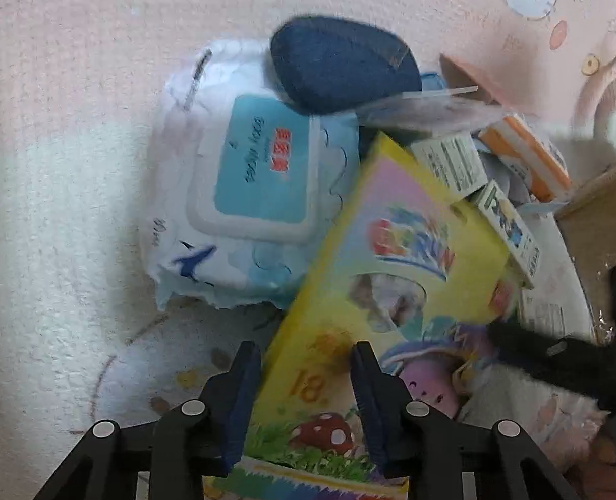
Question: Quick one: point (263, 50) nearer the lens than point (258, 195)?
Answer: No

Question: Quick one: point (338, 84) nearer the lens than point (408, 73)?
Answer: Yes

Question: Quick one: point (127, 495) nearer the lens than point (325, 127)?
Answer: Yes

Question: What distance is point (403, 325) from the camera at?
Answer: Looks like 15.3 centimetres.

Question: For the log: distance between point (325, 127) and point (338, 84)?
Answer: I get 2.9 centimetres.

